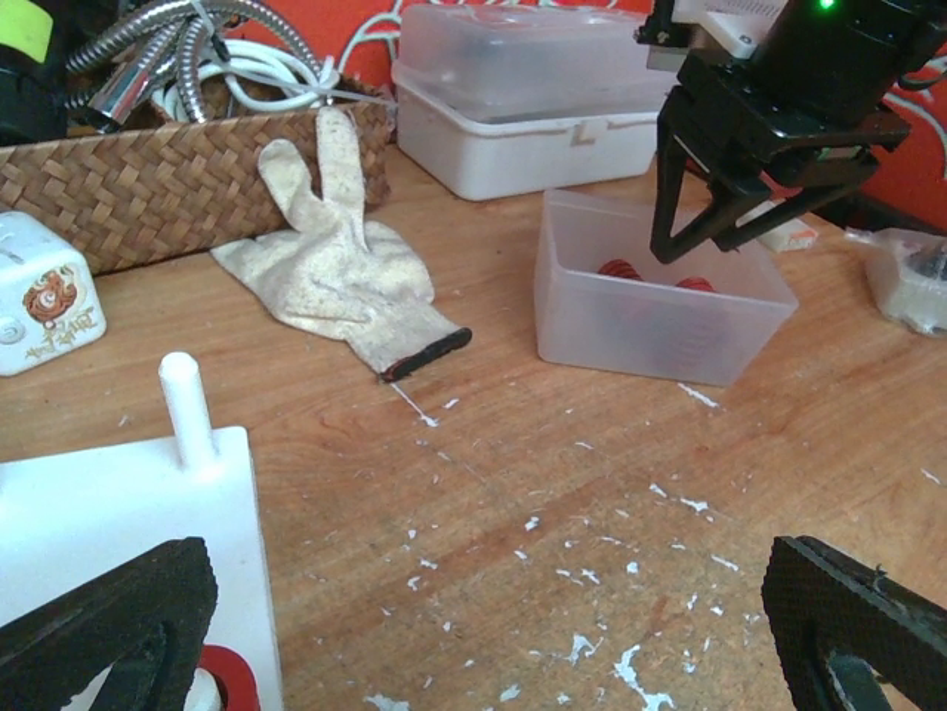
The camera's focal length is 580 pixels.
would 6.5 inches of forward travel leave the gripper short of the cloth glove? yes
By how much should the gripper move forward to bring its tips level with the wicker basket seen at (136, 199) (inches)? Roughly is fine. about 11 inches
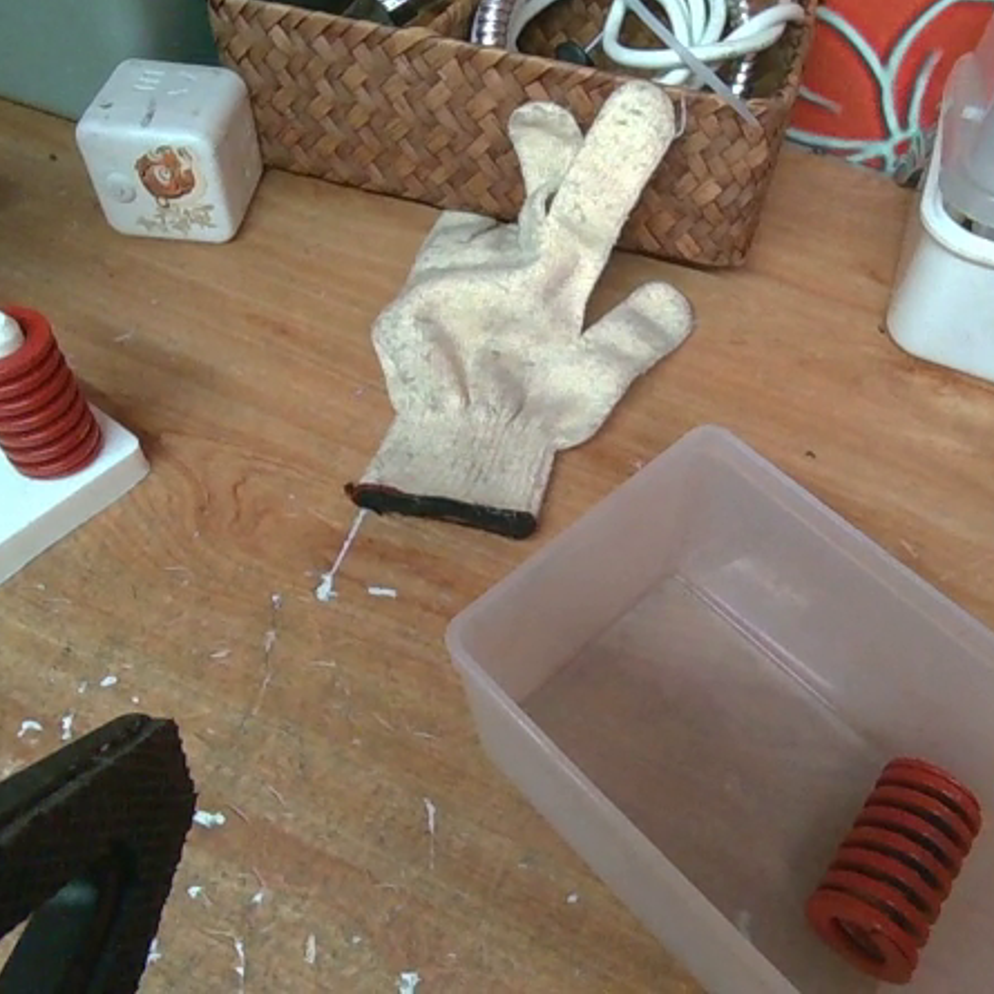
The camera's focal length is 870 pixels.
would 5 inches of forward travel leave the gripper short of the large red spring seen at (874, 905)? no
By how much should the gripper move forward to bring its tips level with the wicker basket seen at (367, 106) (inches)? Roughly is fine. about 14 inches
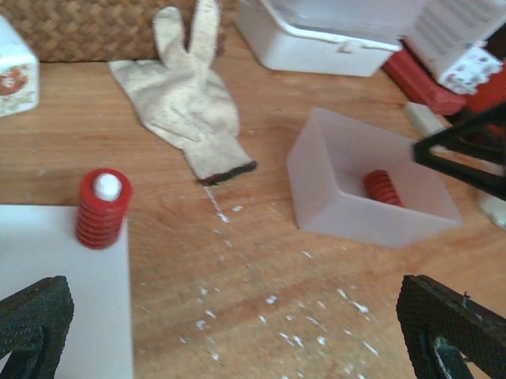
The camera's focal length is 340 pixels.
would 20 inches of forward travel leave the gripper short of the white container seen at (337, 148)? no
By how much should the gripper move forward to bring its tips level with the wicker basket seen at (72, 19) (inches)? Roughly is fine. about 10 inches
